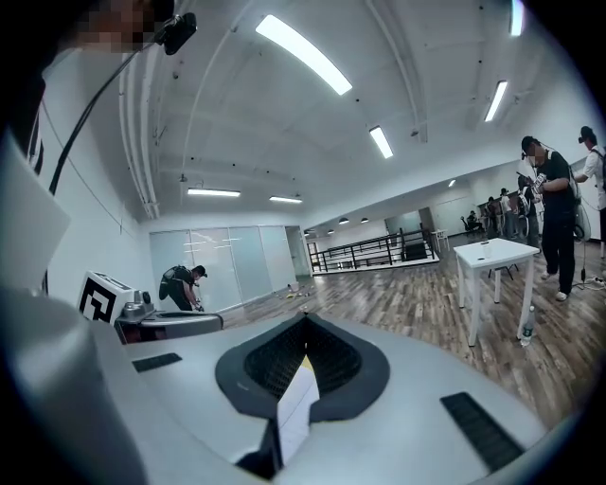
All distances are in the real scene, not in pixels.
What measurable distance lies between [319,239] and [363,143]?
4216mm

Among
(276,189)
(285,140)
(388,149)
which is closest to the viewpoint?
(388,149)

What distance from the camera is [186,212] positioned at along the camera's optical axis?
322.5 cm

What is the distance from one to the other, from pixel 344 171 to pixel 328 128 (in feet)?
6.858

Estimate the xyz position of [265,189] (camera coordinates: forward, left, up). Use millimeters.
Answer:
(4603, 1372, 1896)

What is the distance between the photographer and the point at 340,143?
3.203 metres

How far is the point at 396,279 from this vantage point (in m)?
2.944

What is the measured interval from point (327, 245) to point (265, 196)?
3285 mm

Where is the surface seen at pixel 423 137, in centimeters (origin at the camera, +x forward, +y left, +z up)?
(267.4, -317.9, 292.0)

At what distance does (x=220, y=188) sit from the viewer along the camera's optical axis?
3655mm

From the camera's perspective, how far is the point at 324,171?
449.0 centimetres

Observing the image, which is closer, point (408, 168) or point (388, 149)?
point (388, 149)

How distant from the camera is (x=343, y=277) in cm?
464.7

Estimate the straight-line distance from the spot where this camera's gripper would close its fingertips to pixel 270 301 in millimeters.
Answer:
4038

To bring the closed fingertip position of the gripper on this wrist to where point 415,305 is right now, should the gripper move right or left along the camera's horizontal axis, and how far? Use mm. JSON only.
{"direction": "right", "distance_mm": 1573}

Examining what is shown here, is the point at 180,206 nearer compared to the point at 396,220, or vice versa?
the point at 180,206

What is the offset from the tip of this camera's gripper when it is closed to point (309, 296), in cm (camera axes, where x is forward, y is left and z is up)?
(342.6, -8.6, -122.3)

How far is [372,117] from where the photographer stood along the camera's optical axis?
236.1cm

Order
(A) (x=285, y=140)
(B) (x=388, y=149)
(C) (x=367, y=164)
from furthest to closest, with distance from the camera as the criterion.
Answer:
(C) (x=367, y=164)
(A) (x=285, y=140)
(B) (x=388, y=149)

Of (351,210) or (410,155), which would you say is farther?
(351,210)

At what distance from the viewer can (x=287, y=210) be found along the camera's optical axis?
5.721 m

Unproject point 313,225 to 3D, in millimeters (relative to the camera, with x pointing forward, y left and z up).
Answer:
(5870, -324, 816)

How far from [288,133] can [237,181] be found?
2003 mm

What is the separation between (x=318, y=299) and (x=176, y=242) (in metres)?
3.874

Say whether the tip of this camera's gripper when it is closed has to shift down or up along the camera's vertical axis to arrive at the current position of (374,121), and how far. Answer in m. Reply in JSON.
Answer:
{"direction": "up", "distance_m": 2.851}

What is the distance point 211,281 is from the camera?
344.5cm

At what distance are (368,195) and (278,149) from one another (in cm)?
303.9
